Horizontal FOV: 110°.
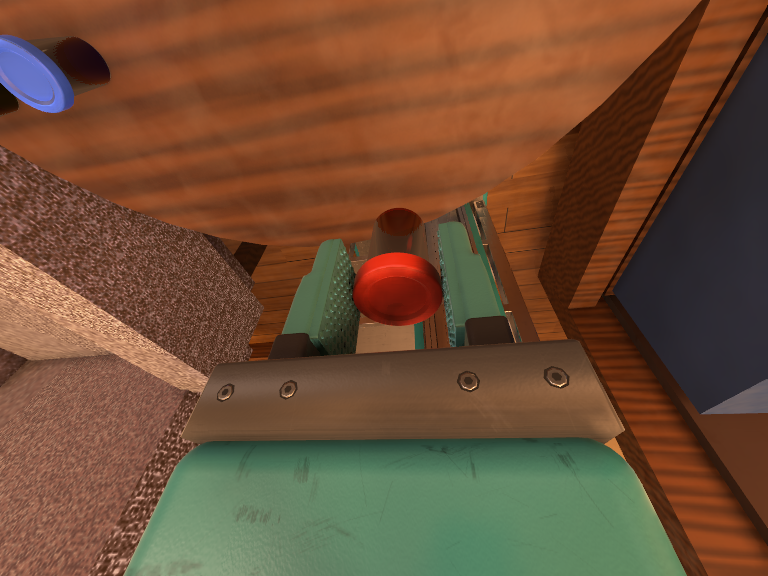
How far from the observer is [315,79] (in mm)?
217

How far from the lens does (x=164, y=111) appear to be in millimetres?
238

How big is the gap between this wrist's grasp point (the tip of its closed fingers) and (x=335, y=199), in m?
0.193

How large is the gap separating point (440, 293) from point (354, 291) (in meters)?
0.037

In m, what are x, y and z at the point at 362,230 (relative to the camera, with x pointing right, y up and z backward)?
(-0.026, 0.068, -0.323)

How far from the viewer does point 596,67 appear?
0.205m

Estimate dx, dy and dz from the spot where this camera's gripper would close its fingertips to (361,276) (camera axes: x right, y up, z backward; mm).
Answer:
(-15, -7, 17)

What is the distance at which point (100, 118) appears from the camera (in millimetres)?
245

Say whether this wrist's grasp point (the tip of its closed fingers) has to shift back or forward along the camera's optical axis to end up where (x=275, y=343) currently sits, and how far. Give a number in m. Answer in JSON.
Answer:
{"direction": "back", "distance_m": 0.046}

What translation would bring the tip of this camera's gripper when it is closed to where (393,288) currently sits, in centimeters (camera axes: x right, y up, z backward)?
(-0.1, -1.2, 1.2)

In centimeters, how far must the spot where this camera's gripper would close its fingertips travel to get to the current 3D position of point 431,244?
77.8

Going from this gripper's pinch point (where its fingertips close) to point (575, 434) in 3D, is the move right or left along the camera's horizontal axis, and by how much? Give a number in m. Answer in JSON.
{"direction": "right", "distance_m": 0.030}

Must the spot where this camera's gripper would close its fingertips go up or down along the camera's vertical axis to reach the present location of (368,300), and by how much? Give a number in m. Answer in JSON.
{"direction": "down", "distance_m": 0.018}

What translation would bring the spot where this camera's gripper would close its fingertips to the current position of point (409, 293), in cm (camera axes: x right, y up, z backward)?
(0.6, -1.5, 1.0)

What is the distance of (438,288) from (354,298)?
0.037 metres

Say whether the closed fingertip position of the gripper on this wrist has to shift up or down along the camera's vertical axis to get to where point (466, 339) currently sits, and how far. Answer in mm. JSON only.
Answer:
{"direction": "down", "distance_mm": 27}

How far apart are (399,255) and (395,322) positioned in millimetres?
37

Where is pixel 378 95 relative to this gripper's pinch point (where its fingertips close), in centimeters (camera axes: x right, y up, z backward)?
(-1.0, 14.6, -9.3)

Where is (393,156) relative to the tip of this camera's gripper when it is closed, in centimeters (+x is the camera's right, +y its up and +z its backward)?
(0.3, 11.3, -12.8)

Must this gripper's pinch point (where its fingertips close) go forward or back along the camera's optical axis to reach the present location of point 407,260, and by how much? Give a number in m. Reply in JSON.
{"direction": "back", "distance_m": 0.021}
